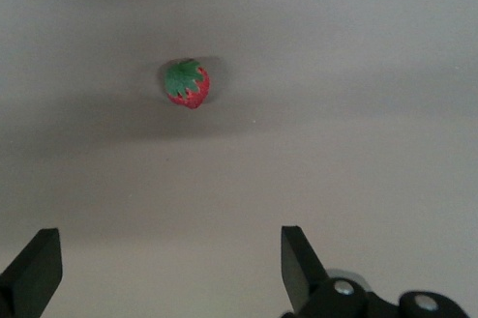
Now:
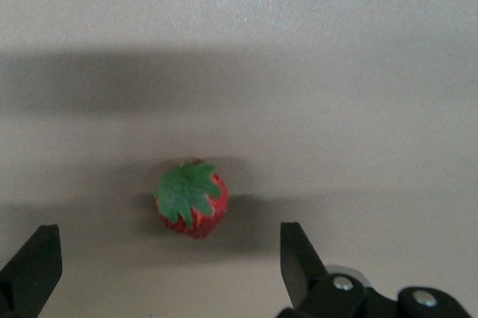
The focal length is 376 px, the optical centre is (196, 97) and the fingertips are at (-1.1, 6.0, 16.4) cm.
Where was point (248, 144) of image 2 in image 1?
[222, 48]
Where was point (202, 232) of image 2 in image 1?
[194, 104]
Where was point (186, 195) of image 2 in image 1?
[181, 80]
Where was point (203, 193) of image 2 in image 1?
[192, 79]
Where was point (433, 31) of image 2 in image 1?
out of view
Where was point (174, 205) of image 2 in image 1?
[174, 87]
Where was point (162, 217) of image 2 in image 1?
[167, 94]
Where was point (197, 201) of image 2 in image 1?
[188, 84]
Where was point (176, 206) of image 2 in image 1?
[176, 87]
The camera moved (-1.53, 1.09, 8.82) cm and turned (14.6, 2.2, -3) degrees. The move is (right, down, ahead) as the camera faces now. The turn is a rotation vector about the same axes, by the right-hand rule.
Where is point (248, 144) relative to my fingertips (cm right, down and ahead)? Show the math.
Same point in image 1: (222, 48)
Lens distortion: small
Without the rotation = (222, 48) rotated by (-14.6, -2.2, 3) degrees = (207, 145)
Parallax in x = 207 - 248 = -41 px
Pixels from centre = 207 - 196 = 11 px
Depth = (focal length * move right - pixels from centre * move ahead) / parallax = (376 * (-1.53) - 11 * 8.82) / (-41) = (-575.28 - 97.02) / (-41) = -672.3 / (-41) = 16.4 cm
Right of the camera = (x - centre x) * depth / focal length = (248 - 196) * 16.4 / 376 = 2.3 cm
Down from the camera = (y - centre y) * depth / focal length = (144 - 97) * 16.4 / 376 = 2.0 cm
Offset = (right, down, depth) - fingertips = (2.3, 2.0, 16.4) - (-1.1, 6.0, 16.4) = (3.4, -4.0, 0.0) cm
Is that point where the fingertips would close? no
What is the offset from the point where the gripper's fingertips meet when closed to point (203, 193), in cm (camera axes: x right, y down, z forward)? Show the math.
Same point in image 1: (192, 79)
Lens distortion: small
Without the rotation = (192, 79) rotated by (-14.6, -2.2, 3) degrees = (176, 175)
Parallax in x = 176 - 203 = -27 px
Pixels from centre = 176 - 196 = -20 px
Depth = (focal length * move right - pixels from centre * move ahead) / parallax = (376 * (-1.53) - (-20) * 8.82) / (-27) = (-575.28 - (-176.4)) / (-27) = -398.88 / (-27) = 14.8 cm
Right of the camera = (x - centre x) * depth / focal length = (203 - 196) * 14.8 / 376 = 0.3 cm
Down from the camera = (y - centre y) * depth / focal length = (193 - 97) * 14.8 / 376 = 3.8 cm
Offset = (right, down, depth) - fingertips = (0.3, 3.8, 14.8) - (-1.1, 6.0, 16.4) = (1.4, -2.2, -1.6) cm
Is that point where the fingertips would close? no
